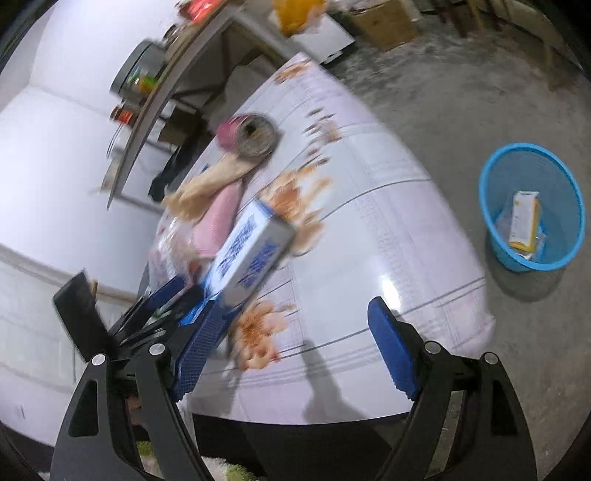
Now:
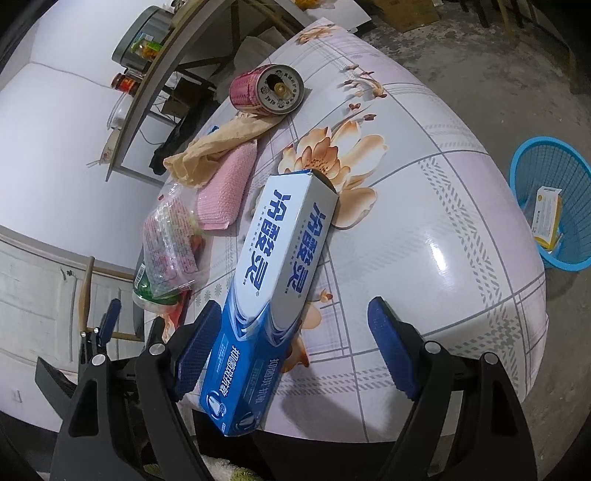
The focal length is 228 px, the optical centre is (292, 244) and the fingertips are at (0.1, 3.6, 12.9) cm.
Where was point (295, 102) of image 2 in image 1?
[270, 146]
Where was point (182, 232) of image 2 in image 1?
[181, 260]
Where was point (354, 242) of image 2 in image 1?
[308, 265]
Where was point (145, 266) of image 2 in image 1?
[150, 288]
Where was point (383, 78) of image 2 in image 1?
[341, 120]
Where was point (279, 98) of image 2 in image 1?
[256, 143]
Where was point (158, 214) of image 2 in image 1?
[160, 245]
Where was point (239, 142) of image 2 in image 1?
[226, 183]
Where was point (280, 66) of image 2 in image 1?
[256, 115]
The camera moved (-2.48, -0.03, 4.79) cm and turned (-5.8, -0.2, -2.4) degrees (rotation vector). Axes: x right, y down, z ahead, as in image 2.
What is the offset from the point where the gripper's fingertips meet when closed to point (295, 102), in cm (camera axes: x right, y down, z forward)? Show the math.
Same point in image 1: (270, 146)
Lens distortion: too large to triangulate
Depth by eye: about 22.0 cm
Right of the camera: about 0.4 cm
Down from the camera: about -15.9 cm
Offset = (right, down, depth) - fingertips = (0.4, -15.9, 22.0) - (0.1, 3.6, 12.9) = (0.3, -19.5, 9.1) cm
If I closed now, would that point be between the fingertips? no
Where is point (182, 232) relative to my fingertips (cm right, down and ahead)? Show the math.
Same point in image 1: (181, 260)
Lens distortion: small
With the camera's turn undone = (181, 260) rotated by (5.8, 0.2, 2.4) degrees = (182, 232)
Disparity in x = 182 - 182 = 0 px, too small to triangulate
Depth by eye: about 24.2 cm
Right of the camera: about -12.8 cm
Down from the camera: about -1.3 cm
Offset = (right, down, depth) - fingertips = (-12.8, -1.3, 24.2) - (0.1, 3.6, 12.9) = (-12.9, -4.9, 11.3) cm
If I closed now, would that point be between the fingertips? no
